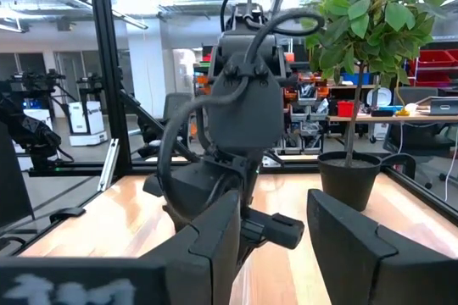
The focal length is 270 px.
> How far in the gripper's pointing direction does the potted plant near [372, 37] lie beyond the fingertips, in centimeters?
31.7
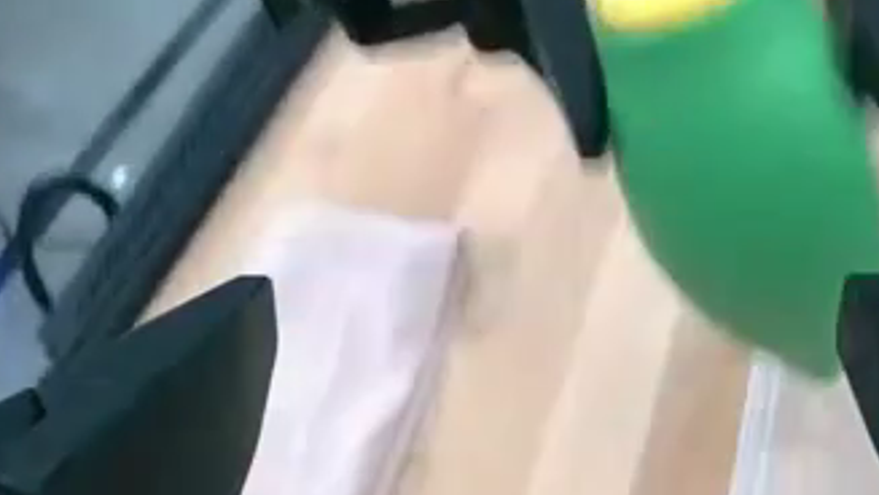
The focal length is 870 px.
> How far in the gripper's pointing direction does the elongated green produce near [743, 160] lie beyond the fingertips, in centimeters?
2.8
